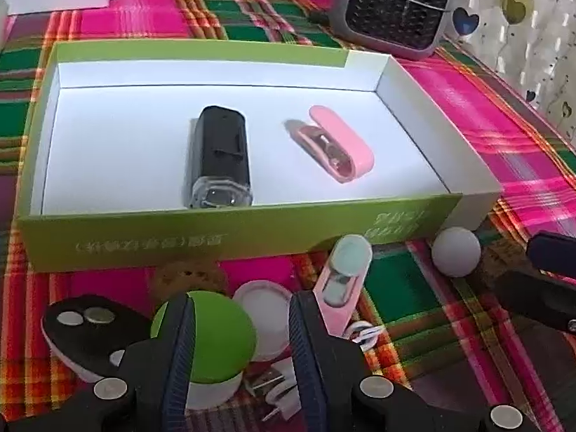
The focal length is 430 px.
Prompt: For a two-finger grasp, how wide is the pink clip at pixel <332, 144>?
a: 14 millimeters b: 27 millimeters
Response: b

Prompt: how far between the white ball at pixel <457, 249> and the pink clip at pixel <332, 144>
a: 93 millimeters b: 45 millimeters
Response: a

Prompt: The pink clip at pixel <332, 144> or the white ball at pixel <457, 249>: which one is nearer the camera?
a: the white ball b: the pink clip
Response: a

